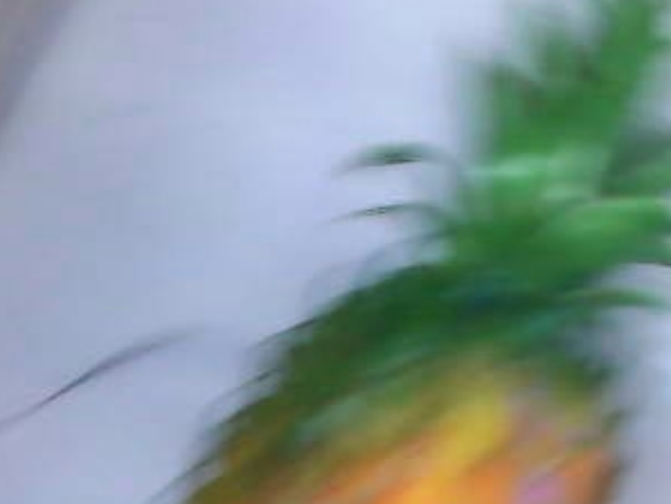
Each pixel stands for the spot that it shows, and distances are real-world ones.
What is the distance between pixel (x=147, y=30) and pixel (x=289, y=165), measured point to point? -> 10.7 centimeters
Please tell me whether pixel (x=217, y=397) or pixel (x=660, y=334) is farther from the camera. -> pixel (x=217, y=397)
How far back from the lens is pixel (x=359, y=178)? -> 37.3 centimeters
